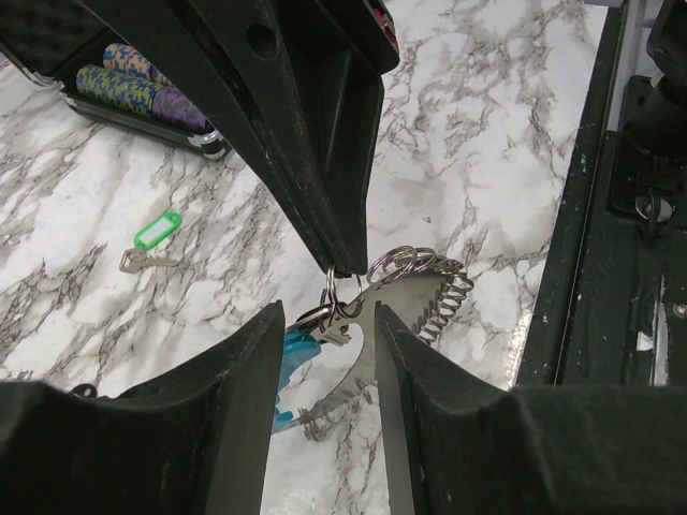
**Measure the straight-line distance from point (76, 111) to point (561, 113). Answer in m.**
about 0.54 m

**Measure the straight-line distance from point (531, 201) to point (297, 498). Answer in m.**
about 0.32 m

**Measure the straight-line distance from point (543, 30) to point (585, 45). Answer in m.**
about 0.05 m

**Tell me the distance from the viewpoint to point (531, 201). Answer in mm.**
about 393 mm

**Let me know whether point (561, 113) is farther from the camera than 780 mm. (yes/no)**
no

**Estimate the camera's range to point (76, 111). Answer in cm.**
about 47 cm

